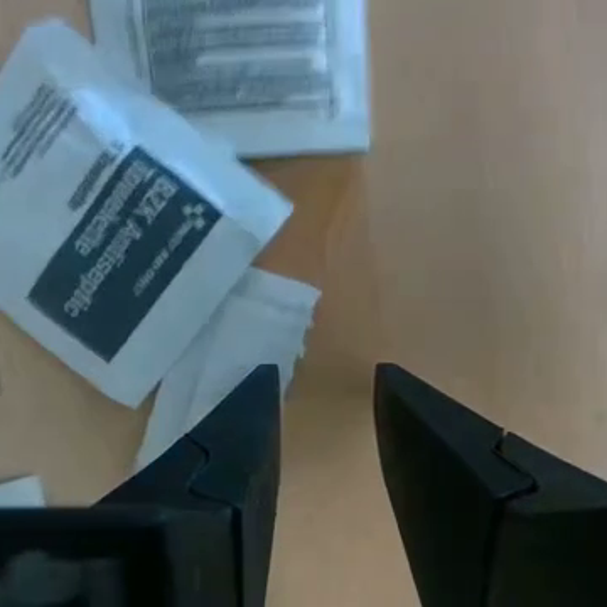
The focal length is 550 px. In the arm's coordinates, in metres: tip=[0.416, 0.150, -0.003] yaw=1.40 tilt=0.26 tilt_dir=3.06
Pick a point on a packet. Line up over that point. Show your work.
Packet: pixel (253, 64)
Going straight down, the gripper lands at: (340, 391)
Error right in the image ~ -0.018 m
Error up in the image ~ 0.062 m
Image right, in the arm's axes = (cos(yaw), sin(yaw)) = (cos(1.40), sin(1.40)) = (0.170, 0.985)
Image up, in the arm's axes = (-sin(yaw), cos(yaw)) = (-0.985, 0.170)
Move = error right * image right + error up * image up = -0.018 * (0.170, 0.985) + 0.062 * (-0.985, 0.170) = (-0.064, -0.007) m
New position = tip + move = (0.416, 0.150) + (-0.064, -0.007) = (0.352, 0.143) m
Distance to move = sqrt((-0.064)**2 + (-0.007)**2) = 0.064 m
Lined up already (within 0.02 m)? 0.064 >= 0.02, so no
